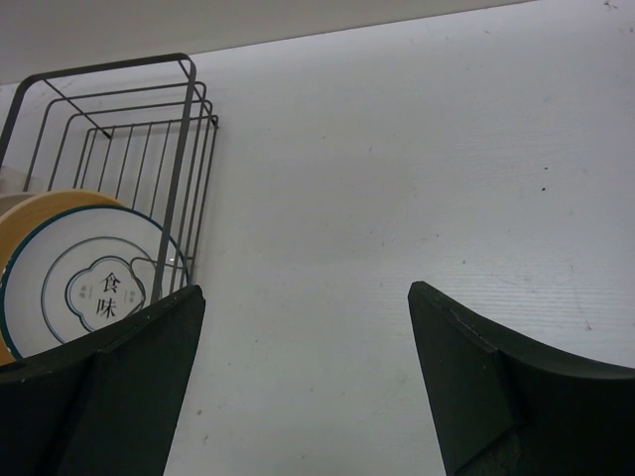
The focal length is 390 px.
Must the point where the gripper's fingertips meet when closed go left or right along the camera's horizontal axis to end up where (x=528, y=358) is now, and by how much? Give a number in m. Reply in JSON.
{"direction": "right", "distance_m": 0.045}

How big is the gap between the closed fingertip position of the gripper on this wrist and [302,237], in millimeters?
300

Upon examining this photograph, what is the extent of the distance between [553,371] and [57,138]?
2.328ft

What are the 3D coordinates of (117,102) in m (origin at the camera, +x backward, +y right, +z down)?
(-0.579, -0.301, -0.206)

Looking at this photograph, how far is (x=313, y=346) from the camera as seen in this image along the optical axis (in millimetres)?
410

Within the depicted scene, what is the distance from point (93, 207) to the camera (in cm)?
37.4

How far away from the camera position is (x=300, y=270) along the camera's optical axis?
43.8cm

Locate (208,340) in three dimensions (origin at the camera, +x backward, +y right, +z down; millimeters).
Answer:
(-441, -125, 112)

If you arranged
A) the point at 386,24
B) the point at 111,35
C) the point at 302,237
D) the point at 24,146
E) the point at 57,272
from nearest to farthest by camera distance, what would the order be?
the point at 57,272 < the point at 302,237 < the point at 386,24 < the point at 111,35 < the point at 24,146

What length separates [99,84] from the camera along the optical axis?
603mm

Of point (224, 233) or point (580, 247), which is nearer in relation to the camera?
point (580, 247)

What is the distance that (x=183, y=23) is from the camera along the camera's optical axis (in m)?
0.528

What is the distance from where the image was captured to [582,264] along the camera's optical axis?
0.370 meters

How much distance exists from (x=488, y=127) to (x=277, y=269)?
0.932ft

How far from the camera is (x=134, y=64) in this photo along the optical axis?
0.459 m

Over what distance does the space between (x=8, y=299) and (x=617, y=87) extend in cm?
61.2

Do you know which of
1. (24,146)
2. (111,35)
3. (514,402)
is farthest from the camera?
(24,146)

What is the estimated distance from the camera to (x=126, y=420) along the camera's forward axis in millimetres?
90

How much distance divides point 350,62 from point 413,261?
0.273m

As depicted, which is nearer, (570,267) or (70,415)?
(70,415)

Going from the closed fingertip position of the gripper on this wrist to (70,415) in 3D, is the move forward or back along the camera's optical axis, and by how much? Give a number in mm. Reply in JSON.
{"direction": "back", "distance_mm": 79}

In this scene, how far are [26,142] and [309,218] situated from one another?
1.618 ft

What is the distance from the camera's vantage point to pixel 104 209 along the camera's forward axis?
383 mm

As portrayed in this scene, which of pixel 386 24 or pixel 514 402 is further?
pixel 386 24

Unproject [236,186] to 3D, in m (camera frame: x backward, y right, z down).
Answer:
(-0.489, -0.103, -0.067)

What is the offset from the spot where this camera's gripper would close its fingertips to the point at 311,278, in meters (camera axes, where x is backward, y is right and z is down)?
(-0.283, -0.004, 0.022)

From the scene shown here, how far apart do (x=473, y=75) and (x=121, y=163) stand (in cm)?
47.0
